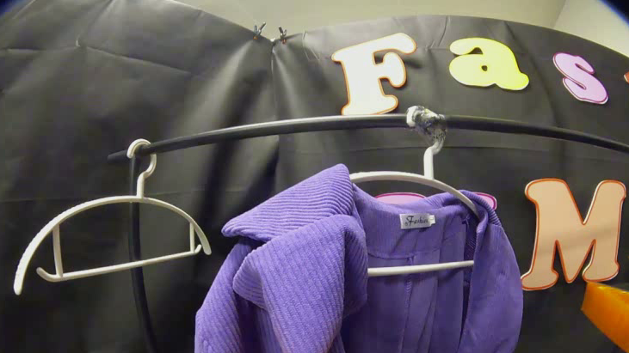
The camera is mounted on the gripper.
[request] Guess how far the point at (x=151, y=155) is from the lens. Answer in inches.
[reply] About 13.5 inches from the camera.
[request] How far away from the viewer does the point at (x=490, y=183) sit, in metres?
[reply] That's 0.545 metres.
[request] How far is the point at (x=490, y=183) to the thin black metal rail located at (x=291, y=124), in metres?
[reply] It's about 0.497 metres.
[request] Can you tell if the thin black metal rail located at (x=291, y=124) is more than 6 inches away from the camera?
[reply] yep
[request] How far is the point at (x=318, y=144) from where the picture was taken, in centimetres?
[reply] Looks like 82.2 centimetres.
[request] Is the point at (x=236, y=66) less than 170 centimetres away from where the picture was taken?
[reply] yep
